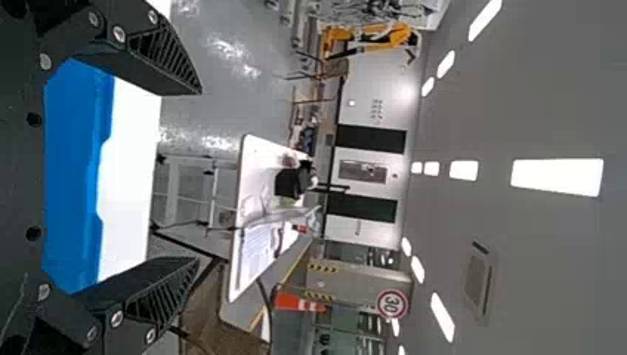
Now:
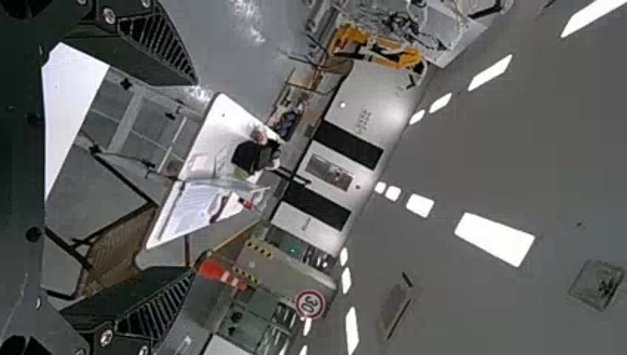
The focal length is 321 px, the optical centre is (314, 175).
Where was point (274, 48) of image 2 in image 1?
[271, 75]
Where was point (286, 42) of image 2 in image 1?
[279, 66]
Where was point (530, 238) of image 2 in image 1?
[598, 162]
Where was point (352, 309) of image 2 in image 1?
[435, 296]
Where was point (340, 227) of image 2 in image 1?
[392, 219]
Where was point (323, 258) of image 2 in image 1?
[386, 255]
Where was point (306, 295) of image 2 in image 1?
[385, 296]
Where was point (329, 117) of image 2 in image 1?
[342, 119]
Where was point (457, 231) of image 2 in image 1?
[514, 182]
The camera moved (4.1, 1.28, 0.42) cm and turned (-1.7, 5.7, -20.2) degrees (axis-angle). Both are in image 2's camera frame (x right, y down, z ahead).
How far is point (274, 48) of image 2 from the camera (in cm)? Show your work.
Same point in image 1: (271, 75)
Lens distortion: small
Corrected for the turn = (271, 75) rotated by (1.7, -5.7, 20.2) degrees = (278, 49)
Disparity in x = 278 - 274 = 4 px, too small to triangulate
Depth ~ 351.3 cm
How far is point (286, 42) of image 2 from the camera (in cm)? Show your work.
Same point in image 1: (279, 66)
Lens distortion: small
Corrected for the turn = (279, 66) rotated by (1.7, -5.7, 20.2) degrees = (289, 43)
Disparity in x = 289 - 286 = 3 px, too small to triangulate
Depth ~ 374.0 cm
